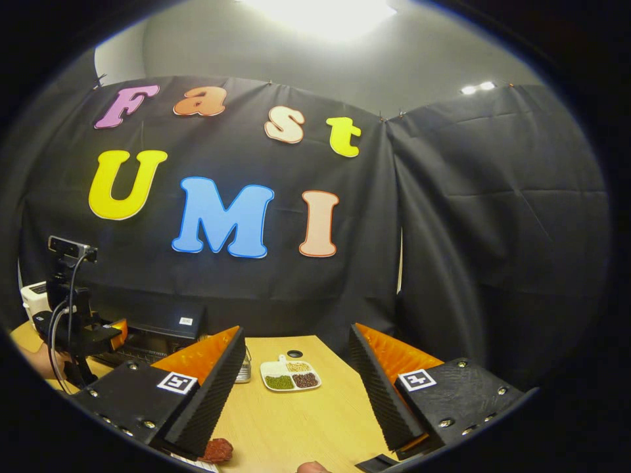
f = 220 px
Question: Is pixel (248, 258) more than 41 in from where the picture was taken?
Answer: No

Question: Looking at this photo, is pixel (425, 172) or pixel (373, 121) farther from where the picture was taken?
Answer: pixel (373, 121)

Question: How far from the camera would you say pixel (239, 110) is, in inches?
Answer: 27.1

